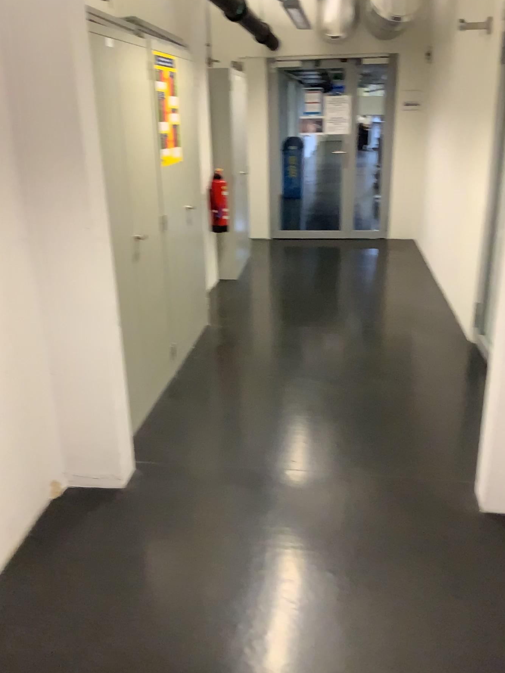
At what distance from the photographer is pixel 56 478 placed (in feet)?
8.67

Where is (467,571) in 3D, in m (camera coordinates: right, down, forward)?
(0.76, 0.83, 2.14)

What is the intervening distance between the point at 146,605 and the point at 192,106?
3190 mm

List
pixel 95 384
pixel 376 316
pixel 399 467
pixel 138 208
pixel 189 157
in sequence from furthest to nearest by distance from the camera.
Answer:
pixel 376 316 → pixel 189 157 → pixel 138 208 → pixel 399 467 → pixel 95 384

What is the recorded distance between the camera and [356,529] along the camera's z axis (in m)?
2.37

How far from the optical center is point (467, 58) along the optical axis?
4.18 meters

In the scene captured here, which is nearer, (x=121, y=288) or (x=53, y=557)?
(x=53, y=557)

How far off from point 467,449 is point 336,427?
0.64 meters

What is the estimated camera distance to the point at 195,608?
2.05m

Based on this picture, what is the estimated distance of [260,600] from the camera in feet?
6.78

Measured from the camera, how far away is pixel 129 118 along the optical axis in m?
2.88

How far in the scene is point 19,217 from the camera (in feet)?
7.39

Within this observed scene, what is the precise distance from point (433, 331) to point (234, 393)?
1.67 metres

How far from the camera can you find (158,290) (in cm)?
341

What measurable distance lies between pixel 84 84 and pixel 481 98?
2744 mm

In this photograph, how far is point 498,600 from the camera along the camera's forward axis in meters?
2.03

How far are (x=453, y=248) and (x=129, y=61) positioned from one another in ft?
9.11

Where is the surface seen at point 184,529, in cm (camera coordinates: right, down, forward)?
(-27, 76, 240)

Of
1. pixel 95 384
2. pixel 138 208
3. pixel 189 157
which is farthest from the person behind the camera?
pixel 189 157

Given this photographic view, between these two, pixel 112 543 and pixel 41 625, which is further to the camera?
pixel 112 543

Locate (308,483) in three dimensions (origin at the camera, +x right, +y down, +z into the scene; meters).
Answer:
(0.25, 0.64, 2.65)

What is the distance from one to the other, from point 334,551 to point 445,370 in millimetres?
1801

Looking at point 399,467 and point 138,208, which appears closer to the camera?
point 399,467
